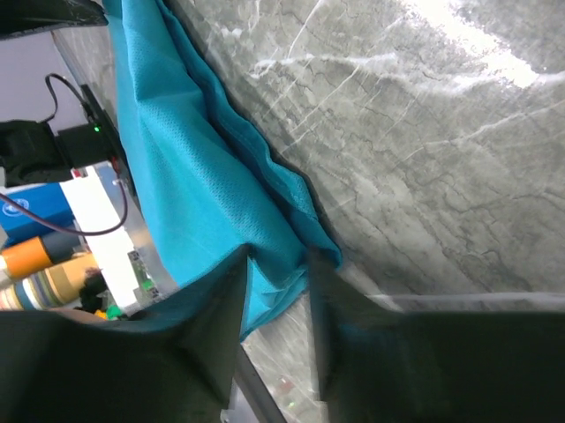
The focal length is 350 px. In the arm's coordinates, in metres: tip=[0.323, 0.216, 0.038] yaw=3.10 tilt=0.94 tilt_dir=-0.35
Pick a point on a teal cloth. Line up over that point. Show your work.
Teal cloth: at (214, 194)
Spot straight below the gripper: (277, 252)
Gap right in the image: about -0.033 m
Gap up in the image: about 0.017 m
Image right, in the arm's axes = (cos(yaw), sin(yaw)) = (cos(3.10), sin(3.10)) = (-0.999, 0.042)
Image up, in the arm's axes = (-sin(yaw), cos(yaw)) = (-0.042, -0.999)
Move = gap right * image right + gap up * image up = -0.033 * (-0.999, 0.042) + 0.017 * (-0.042, -0.999) = (0.032, -0.018) m
Target = tip + move = (0.323, 0.216) + (0.032, -0.018) = (0.355, 0.198) m
Distance to move = sqrt(0.032^2 + (-0.018)^2) = 0.037 m
Lined up before the move (within 0.02 m)? 0.037 >= 0.02, so no
